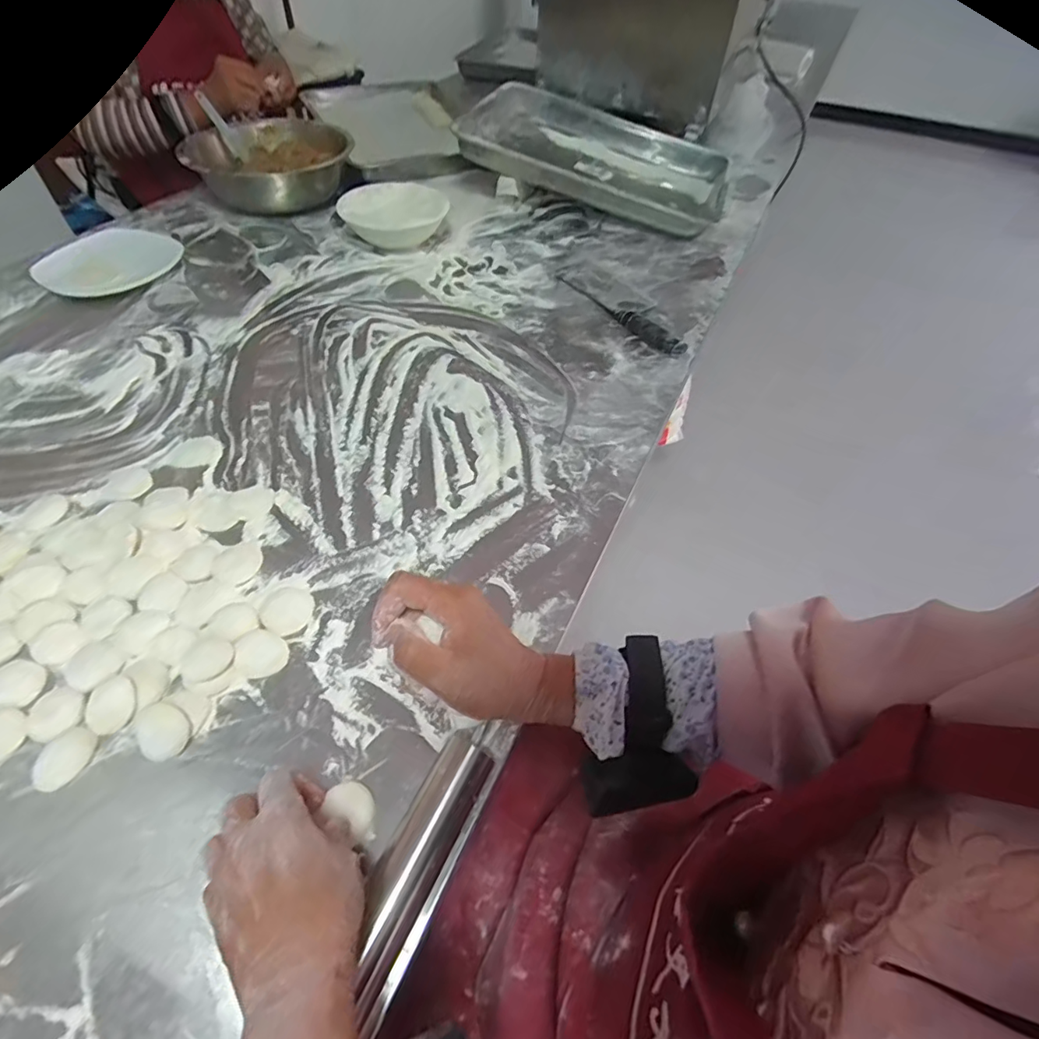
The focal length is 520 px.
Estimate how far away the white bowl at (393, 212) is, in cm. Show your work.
Opposite edges: (335, 209), (449, 209)
True size: about 19.1 cm
Size in the image = 449 - 335 = 114 px
Depth = focal length * true size / size in the image = 520 * 19.1 / 114 = 87.1 cm
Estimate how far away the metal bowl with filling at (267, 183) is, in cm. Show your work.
Opposite edges: (178, 159), (353, 147)
True size: about 32.7 cm
Size in the image = sqrt((353 - 178)^2 + (159 - 147)^2) = 175 px
Depth = focal length * true size / size in the image = 520 * 32.7 / 175 = 97.2 cm
